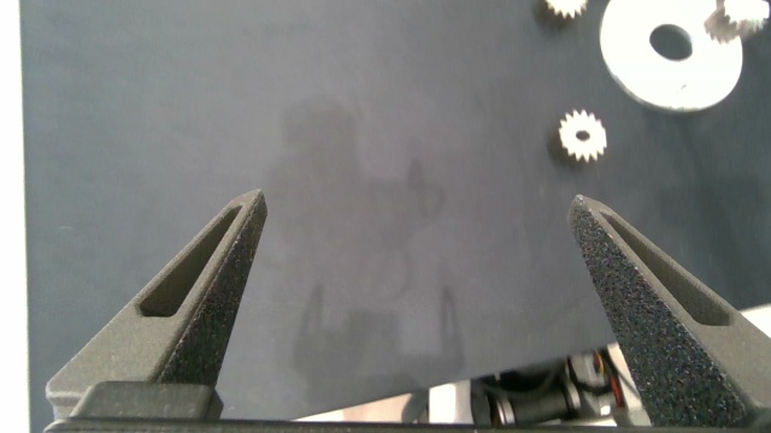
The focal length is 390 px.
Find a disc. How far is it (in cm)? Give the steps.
Location: (699, 72)
Endpoints: (602, 55), (742, 55)
Size in the image = 742 - 602 = 140 px
Physical size ≈ 13.7 cm
Distance = focal length × physical size / size in the image = 390 × 13.7 / 140 = 38.2 cm
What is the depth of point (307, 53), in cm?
36.9
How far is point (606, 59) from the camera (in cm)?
38.0
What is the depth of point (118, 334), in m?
0.071
